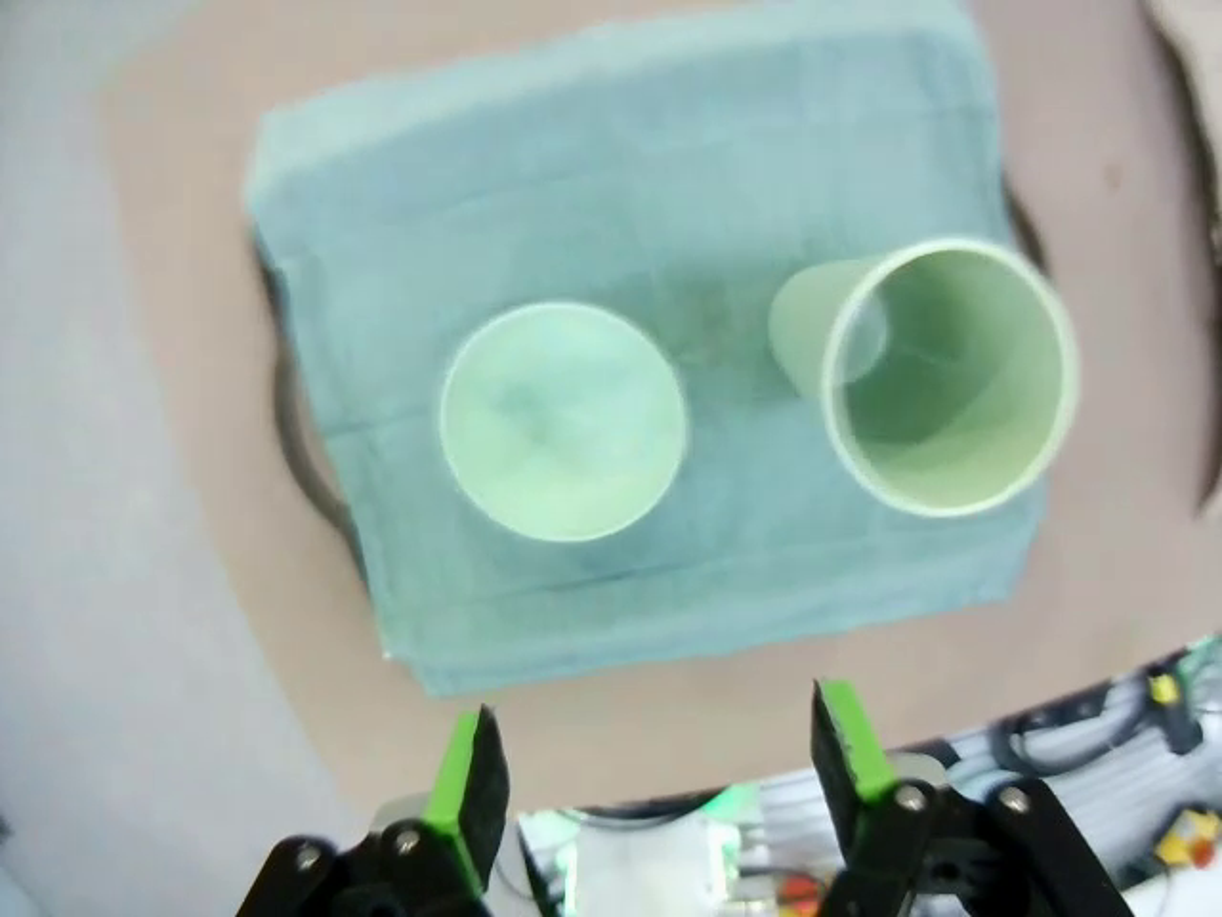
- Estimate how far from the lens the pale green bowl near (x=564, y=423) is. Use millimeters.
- Approximately 345 mm.
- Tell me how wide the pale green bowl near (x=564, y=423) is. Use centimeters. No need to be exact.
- Approximately 12 cm.
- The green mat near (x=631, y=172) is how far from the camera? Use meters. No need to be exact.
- Approximately 0.32 m.
